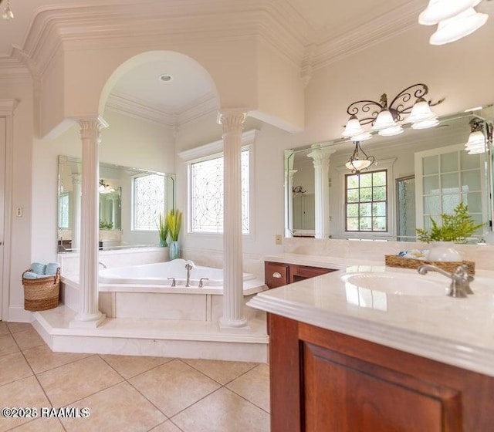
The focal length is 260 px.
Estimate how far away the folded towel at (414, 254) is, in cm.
174.8
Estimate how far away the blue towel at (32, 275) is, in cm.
261.7
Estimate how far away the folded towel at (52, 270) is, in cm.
276.6
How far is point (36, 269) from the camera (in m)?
2.72
